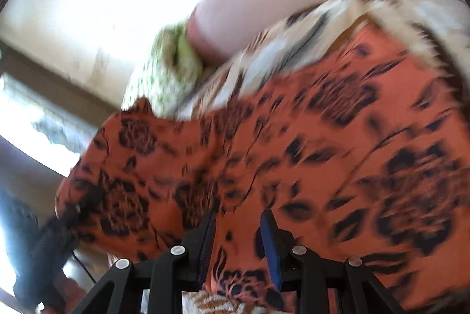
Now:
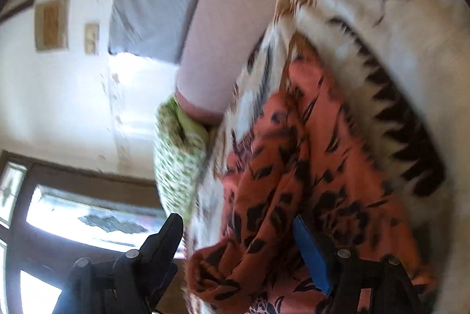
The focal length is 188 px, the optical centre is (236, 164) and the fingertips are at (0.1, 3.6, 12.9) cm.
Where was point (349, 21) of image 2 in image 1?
[436, 32]
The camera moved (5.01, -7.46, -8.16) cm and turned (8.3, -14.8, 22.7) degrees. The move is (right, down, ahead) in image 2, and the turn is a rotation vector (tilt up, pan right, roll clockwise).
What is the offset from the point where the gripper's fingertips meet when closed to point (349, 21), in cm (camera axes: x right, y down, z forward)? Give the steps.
In image 1: (436, 32)
Lens distortion: too large to triangulate
Depth by eye ≈ 13.1 cm
Right of the camera ≈ 12.3 cm
Down from the camera ≈ -15.6 cm
From the fingertips = (right, down, depth) - fingertips = (12.3, -15.6, 13.1) - (0.1, 3.6, 12.9) = (12.2, -19.2, 0.2) cm
Would the fingertips close on that exact spot? no
